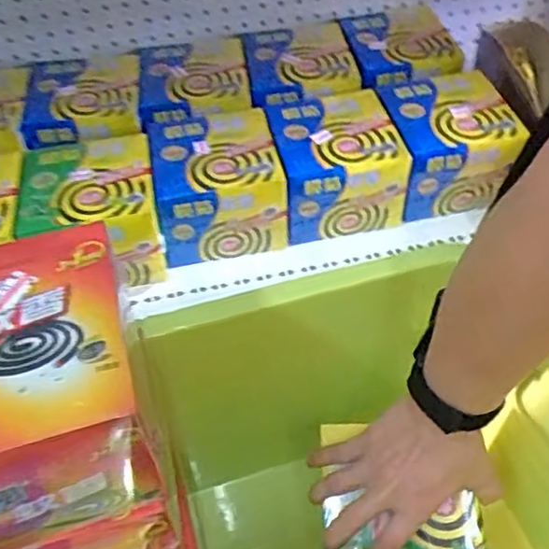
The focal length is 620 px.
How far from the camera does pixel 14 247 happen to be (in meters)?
0.355

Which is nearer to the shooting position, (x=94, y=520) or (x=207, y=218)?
(x=94, y=520)

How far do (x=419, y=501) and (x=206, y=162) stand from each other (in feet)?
1.250

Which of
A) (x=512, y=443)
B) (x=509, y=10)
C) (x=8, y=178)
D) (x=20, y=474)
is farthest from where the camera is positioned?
(x=509, y=10)

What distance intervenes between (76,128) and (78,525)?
48.9 centimetres

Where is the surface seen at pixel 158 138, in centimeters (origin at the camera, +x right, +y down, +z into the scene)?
(-12.9, -15.1, 68.4)

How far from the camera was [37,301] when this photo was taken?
0.326m

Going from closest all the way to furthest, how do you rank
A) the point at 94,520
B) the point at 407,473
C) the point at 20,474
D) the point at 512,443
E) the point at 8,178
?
the point at 20,474, the point at 94,520, the point at 407,473, the point at 512,443, the point at 8,178

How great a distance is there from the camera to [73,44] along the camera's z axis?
0.777m

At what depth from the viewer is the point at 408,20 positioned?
83.9 centimetres

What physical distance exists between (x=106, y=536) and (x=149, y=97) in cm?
51.8

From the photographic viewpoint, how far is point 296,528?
0.670m

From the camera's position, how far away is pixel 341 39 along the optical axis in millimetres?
808

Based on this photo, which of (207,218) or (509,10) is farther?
(509,10)

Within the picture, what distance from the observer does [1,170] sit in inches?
25.39

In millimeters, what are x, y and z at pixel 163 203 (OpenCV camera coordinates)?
(-112, -73, 628)

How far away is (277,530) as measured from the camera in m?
0.670

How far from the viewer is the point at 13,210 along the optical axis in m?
0.610

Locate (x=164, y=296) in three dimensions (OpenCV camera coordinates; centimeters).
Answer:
(-11.8, 2.3, 67.1)

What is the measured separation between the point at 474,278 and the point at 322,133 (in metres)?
0.354

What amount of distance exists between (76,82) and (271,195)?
303mm

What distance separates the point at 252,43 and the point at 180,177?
0.910ft
